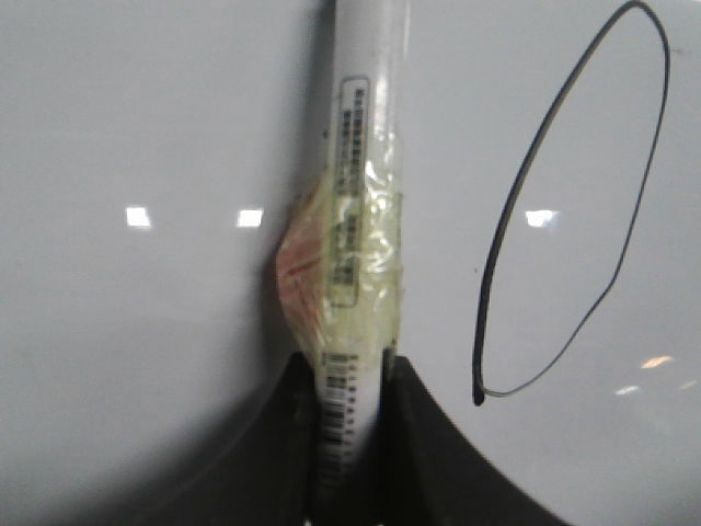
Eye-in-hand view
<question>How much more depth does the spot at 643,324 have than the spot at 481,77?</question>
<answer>1.6 in</answer>
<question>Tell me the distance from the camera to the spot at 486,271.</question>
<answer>6.0 in</answer>
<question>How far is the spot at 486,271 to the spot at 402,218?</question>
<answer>1.3 in</answer>
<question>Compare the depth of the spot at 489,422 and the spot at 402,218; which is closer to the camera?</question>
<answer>the spot at 402,218</answer>
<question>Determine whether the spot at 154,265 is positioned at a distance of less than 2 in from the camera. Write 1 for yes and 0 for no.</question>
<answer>0</answer>
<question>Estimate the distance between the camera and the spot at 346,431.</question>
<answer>4.0 in</answer>
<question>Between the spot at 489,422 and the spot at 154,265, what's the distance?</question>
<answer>4.2 in</answer>
